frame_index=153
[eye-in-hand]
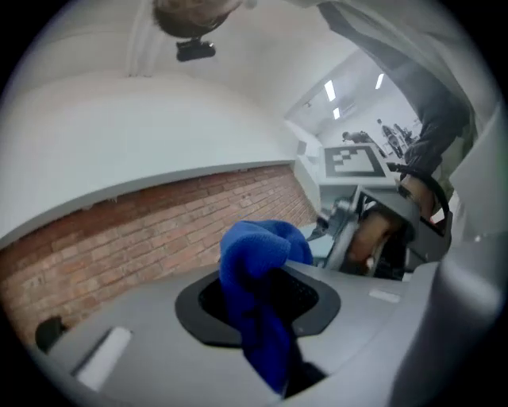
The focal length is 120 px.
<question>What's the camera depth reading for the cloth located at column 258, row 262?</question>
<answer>About 7.9 cm.</answer>
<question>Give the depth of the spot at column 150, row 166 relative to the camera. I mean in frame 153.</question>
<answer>About 45.9 cm.</answer>
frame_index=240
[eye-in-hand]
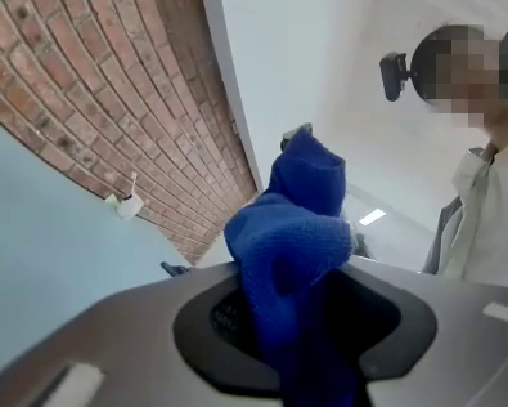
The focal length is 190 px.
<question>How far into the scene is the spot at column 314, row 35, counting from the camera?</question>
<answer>About 76.5 cm.</answer>
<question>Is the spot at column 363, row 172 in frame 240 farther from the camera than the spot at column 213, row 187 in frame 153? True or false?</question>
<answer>True.</answer>
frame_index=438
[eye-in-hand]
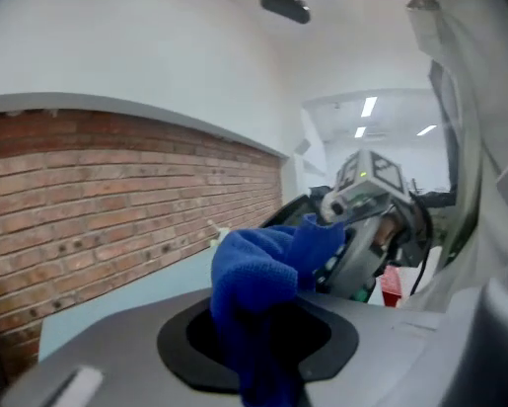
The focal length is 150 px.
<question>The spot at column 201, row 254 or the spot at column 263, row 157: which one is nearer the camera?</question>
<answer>The spot at column 201, row 254.</answer>
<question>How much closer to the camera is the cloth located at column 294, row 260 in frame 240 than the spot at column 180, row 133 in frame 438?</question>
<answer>60.9 cm.</answer>
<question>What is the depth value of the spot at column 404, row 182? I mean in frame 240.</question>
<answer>About 177.5 cm.</answer>
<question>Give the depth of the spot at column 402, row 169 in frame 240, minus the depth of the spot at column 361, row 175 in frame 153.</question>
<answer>173.7 cm.</answer>
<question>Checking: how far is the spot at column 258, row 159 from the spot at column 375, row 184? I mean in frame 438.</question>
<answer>About 130.4 cm.</answer>
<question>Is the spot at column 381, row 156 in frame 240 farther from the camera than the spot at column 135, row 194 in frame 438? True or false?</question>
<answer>True.</answer>
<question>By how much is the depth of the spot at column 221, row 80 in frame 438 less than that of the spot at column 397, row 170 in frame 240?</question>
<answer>107.9 cm.</answer>
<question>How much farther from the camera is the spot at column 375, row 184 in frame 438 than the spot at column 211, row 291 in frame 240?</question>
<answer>5.2 cm.</answer>
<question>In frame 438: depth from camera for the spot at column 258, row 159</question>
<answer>About 137.2 cm.</answer>
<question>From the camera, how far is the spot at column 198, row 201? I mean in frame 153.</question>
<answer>About 69.5 cm.</answer>
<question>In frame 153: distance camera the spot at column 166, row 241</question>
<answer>About 50.0 cm.</answer>
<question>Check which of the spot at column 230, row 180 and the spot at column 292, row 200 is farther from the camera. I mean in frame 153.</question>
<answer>The spot at column 292, row 200.</answer>
